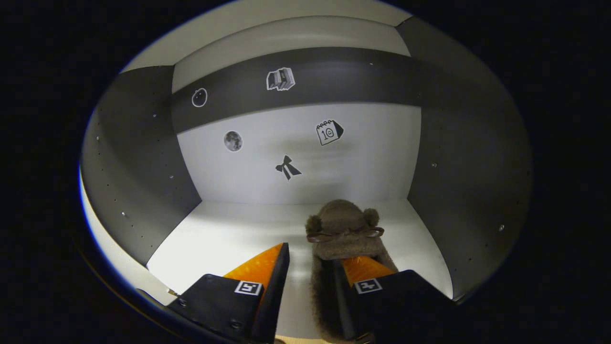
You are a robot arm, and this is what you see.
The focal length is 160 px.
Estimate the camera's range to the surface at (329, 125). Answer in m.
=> 0.223 metres.
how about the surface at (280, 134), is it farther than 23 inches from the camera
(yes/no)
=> No.
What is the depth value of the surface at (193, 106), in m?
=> 0.215 metres.
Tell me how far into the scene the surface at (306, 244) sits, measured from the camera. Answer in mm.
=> 199 millimetres.
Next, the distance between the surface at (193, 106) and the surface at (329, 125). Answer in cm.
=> 27.4 centimetres.
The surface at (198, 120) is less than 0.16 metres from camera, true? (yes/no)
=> No.
